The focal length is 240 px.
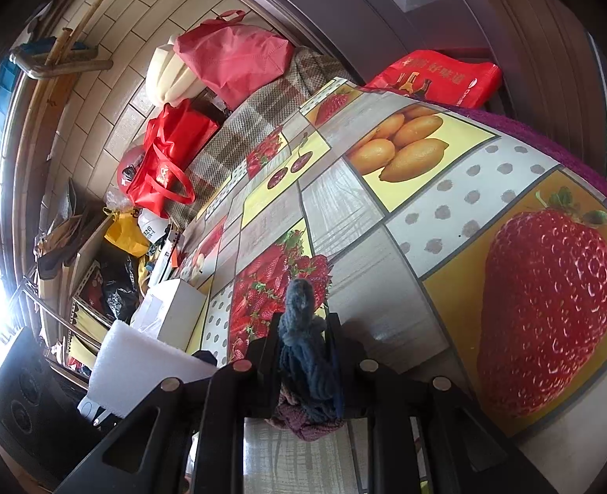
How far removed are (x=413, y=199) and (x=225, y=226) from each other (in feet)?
1.047

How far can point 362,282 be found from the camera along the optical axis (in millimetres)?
128

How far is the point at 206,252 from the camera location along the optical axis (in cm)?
38.9

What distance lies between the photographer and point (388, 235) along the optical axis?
13.2 centimetres

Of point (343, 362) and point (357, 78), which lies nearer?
point (343, 362)

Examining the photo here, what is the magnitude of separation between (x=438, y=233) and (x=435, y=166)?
52 millimetres

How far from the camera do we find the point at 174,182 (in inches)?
26.47

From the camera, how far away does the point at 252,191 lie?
1.266ft

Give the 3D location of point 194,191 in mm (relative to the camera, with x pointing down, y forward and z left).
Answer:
(-175, 691, 341)

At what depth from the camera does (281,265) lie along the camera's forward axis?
0.654ft

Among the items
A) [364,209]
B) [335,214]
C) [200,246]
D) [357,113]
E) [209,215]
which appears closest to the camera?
[364,209]

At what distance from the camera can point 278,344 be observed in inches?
3.40

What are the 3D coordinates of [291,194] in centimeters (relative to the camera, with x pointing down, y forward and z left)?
(-5.8, 26.4, 1.3)

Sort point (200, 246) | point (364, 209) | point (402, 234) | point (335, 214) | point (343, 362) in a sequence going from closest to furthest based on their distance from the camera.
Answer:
point (343, 362) → point (402, 234) → point (364, 209) → point (335, 214) → point (200, 246)

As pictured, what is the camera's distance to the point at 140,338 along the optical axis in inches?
3.61

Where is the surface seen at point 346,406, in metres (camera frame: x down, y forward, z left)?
(0.046, 0.059, -0.013)

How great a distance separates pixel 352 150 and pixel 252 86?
0.487 m

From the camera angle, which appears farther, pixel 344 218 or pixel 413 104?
pixel 413 104

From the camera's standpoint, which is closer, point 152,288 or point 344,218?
point 344,218

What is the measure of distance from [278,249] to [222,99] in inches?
24.33

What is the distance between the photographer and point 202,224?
0.533m

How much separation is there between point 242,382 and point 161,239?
0.991 metres

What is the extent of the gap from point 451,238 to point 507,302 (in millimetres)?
43
